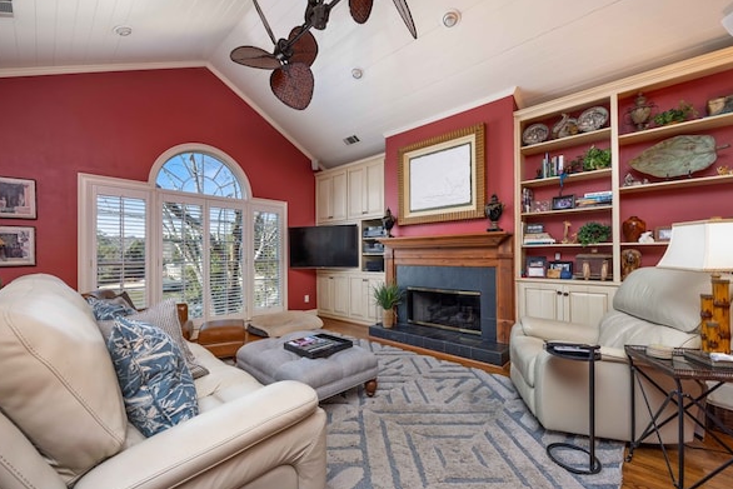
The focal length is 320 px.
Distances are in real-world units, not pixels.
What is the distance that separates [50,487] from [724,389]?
3.51 meters

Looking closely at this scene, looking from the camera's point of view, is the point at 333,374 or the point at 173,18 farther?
the point at 173,18

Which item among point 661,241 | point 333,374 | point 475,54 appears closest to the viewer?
point 333,374

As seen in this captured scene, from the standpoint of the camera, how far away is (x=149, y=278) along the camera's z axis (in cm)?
401

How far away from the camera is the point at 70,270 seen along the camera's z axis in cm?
348

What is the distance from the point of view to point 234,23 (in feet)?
12.0

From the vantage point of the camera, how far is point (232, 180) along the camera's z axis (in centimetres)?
492

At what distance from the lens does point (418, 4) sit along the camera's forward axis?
9.92 ft

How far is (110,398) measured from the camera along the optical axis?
89cm

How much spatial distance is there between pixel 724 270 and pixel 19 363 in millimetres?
2447

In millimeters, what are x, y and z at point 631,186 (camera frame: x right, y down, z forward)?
(2400, -518, 2945)

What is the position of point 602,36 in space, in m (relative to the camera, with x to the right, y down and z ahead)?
(2.07, -1.82, 2.88)

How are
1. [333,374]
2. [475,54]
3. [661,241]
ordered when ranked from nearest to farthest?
1. [333,374]
2. [661,241]
3. [475,54]

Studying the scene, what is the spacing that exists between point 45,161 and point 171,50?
1.88 meters

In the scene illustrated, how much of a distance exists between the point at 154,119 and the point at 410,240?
3641 mm

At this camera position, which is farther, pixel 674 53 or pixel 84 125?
pixel 84 125

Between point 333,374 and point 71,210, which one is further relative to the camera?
point 71,210

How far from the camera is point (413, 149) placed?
4296 millimetres

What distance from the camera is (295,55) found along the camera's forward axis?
2400mm

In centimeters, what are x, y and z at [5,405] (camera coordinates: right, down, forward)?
(-83, 37, 71)

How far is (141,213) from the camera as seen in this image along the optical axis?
401cm

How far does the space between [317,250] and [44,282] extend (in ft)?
12.9

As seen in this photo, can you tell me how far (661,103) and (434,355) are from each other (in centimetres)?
330
